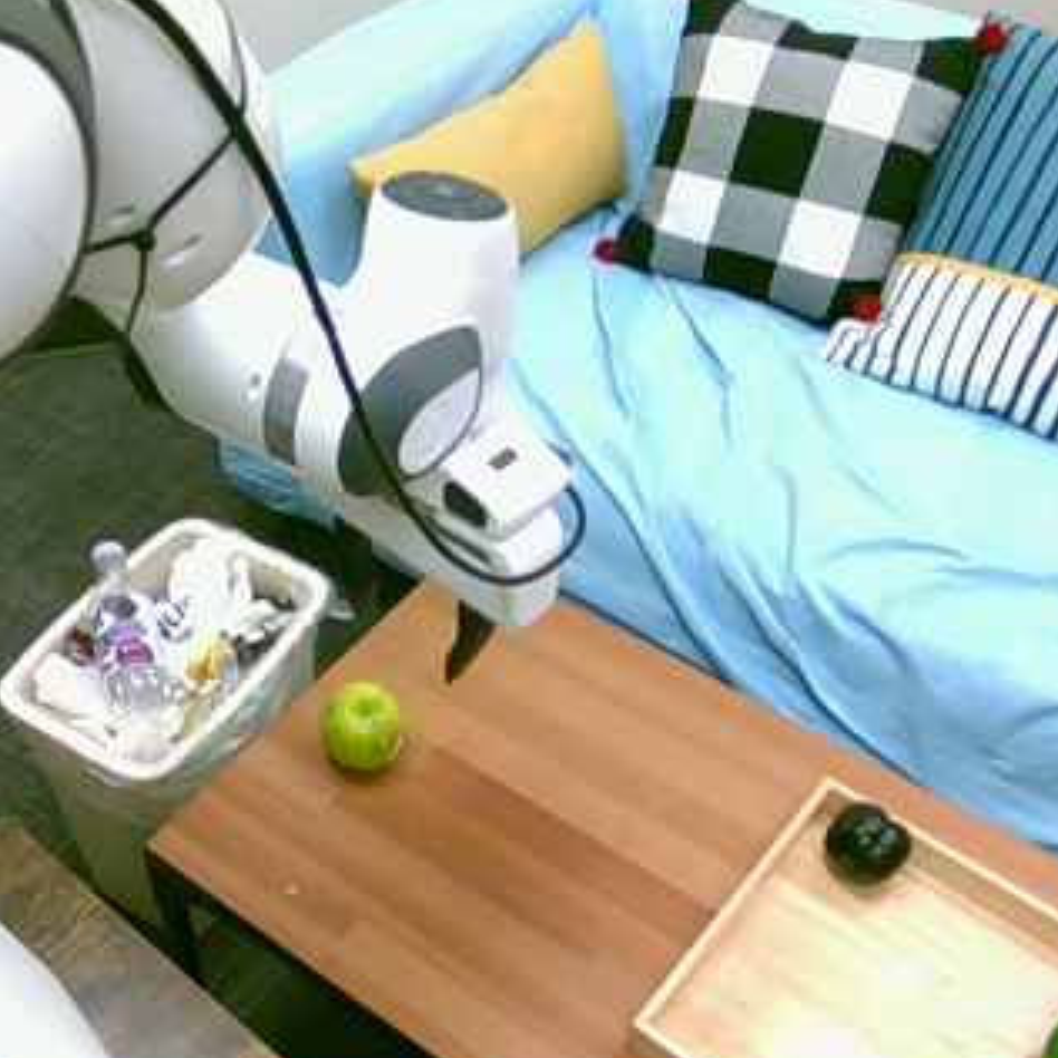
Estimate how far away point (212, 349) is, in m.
0.69
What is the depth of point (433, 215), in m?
0.68
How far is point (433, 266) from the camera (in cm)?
67.6
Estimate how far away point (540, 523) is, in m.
0.79
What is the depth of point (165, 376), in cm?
70.6
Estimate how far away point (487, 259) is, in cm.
69.1
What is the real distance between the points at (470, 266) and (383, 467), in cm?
11.4
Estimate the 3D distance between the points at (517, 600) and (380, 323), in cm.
21.2
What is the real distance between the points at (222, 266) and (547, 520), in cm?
35.7
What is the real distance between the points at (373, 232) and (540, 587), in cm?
24.0
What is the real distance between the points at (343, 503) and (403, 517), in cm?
5.9
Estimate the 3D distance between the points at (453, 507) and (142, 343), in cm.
20.6
